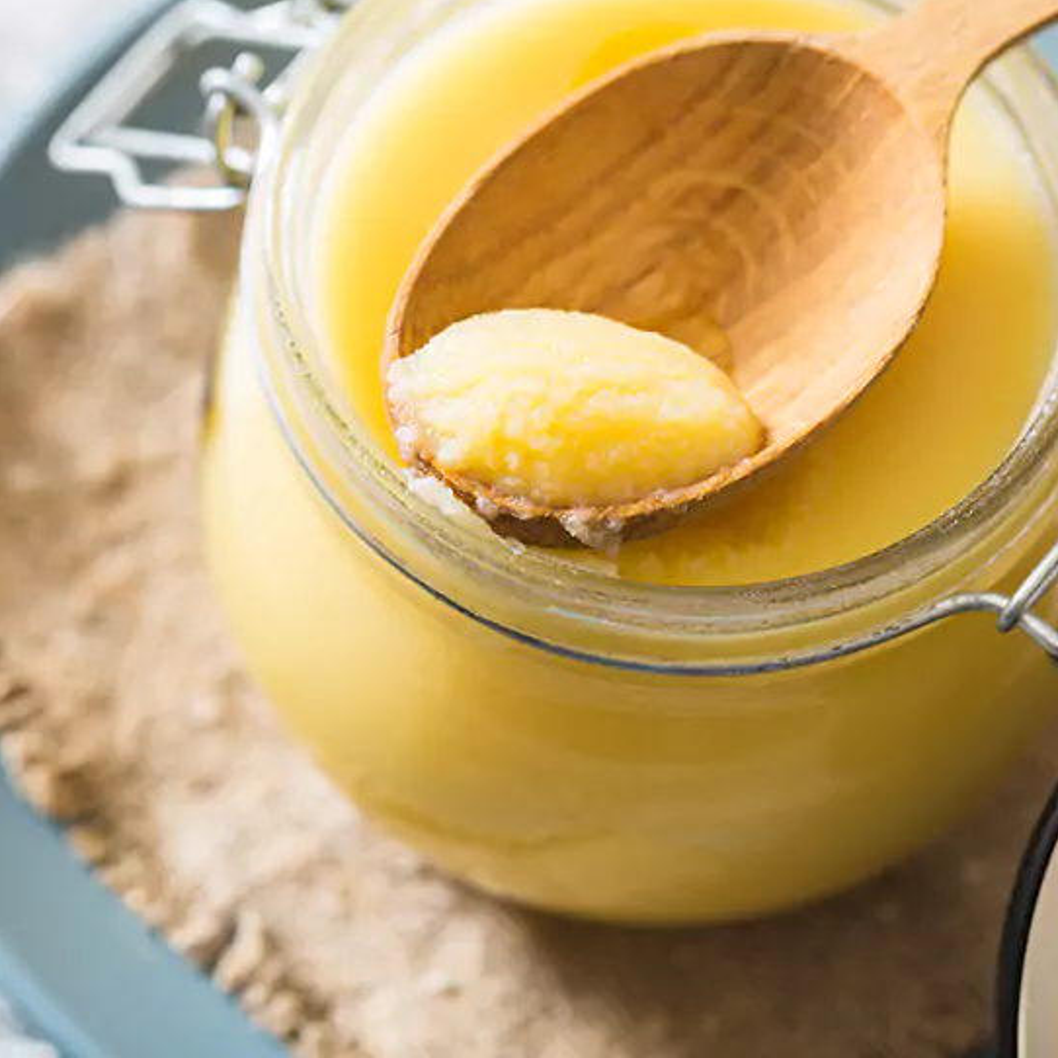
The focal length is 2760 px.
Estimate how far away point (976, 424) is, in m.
0.29
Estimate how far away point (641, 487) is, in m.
0.28
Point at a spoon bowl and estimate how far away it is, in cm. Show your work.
Position in the image: (707, 231)
Edges: (406, 278), (941, 196)
Apparent size = sqrt((941 - 406)^2 + (278 - 196)^2) = 541 px
Real size ≈ 5.8 cm
Depth = focal length * real size / apparent size = 2760 * 5.8 / 541 = 29.6 cm
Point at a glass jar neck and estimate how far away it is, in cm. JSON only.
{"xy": [553, 578], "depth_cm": 27.5}
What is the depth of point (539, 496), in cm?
27.6
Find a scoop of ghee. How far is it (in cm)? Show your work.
Position in the image: (567, 406)
Edges: (387, 391), (762, 426)
Apparent size = sqrt((762 - 387)^2 + (426 - 391)^2) = 377 px
Real size ≈ 3.8 cm
Depth = focal length * real size / apparent size = 2760 * 3.8 / 377 = 27.8 cm
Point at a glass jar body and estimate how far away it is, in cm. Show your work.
Position in the image: (633, 727)
Edges: (211, 563), (1039, 727)
Apparent size = sqrt((1039 - 211)^2 + (727 - 563)^2) = 844 px
Real size ≈ 9.2 cm
Depth = focal length * real size / apparent size = 2760 * 9.2 / 844 = 30.1 cm
